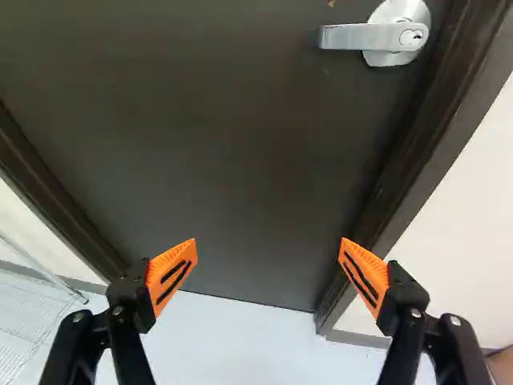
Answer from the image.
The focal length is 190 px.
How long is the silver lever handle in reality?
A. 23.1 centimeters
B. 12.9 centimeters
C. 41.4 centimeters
B
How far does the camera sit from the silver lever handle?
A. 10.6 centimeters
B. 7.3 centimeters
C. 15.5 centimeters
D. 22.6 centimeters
D
